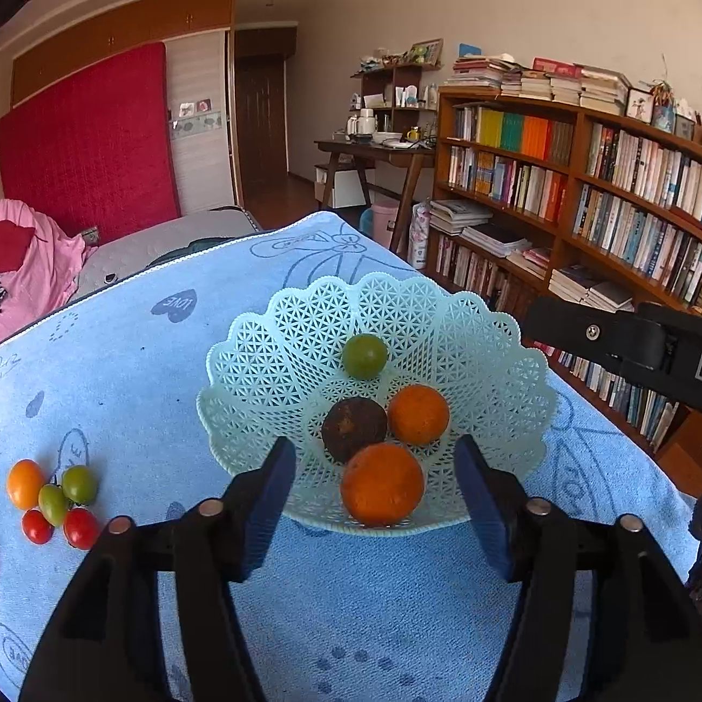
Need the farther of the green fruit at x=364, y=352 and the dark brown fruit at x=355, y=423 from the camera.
Comparing how far the green fruit at x=364, y=352 and the dark brown fruit at x=355, y=423 are from the camera, the farther is the green fruit.
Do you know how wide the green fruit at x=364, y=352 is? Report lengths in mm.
Width-wise, the green fruit at x=364, y=352 comes in at 34 millimeters.
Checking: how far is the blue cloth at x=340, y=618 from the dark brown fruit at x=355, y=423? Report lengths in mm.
Straight-line distance, the blue cloth at x=340, y=618 to the dark brown fruit at x=355, y=423: 115 millimeters.
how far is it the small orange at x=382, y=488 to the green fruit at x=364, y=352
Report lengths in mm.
The 3D distance between the small orange at x=382, y=488 and the green fruit at x=364, y=352 comes to 127 millimeters.
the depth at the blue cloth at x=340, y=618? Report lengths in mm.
The camera's distance to the blue cloth at x=340, y=618 comes out to 134 millimeters.
